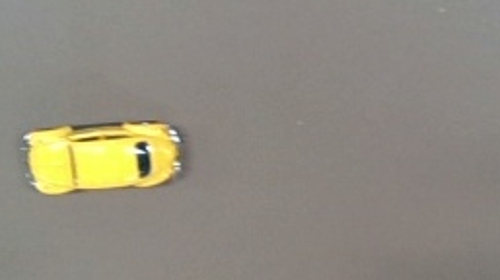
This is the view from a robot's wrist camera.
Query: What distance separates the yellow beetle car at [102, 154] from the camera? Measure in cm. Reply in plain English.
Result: The distance from the camera to the yellow beetle car at [102, 154] is 51.6 cm.
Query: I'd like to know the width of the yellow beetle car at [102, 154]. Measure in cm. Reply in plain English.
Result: A grasp on the yellow beetle car at [102, 154] requires a jaw opening of about 4.4 cm.
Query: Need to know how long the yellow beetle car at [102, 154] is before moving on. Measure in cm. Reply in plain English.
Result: The maximum extent of the yellow beetle car at [102, 154] is roughly 11.3 cm.
